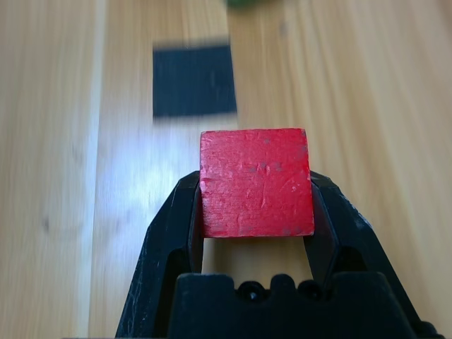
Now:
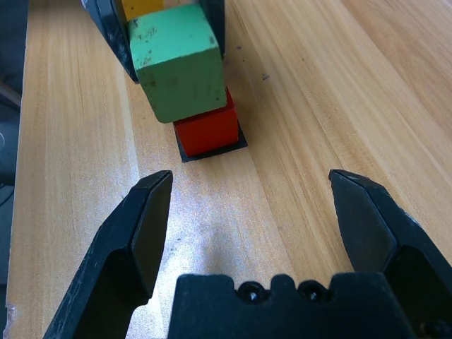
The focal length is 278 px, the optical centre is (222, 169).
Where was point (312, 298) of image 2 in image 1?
on the gripper
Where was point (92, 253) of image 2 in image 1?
on the gripper
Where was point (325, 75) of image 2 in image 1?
[360, 40]
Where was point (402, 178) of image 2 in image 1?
[421, 196]
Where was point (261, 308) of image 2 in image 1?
on the gripper
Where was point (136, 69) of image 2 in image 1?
moved
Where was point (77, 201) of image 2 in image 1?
[20, 147]
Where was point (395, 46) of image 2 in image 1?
out of view
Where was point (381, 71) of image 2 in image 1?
[437, 47]
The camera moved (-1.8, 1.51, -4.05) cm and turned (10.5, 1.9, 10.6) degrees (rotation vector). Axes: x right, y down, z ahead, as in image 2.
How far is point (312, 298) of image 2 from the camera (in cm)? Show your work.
Same point in image 1: it moves with the camera, so can't triangulate
Depth by eye ≈ 6.1 cm
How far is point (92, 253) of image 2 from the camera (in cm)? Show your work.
Same point in image 1: it moves with the camera, so can't triangulate
Depth by eye ≈ 7.7 cm
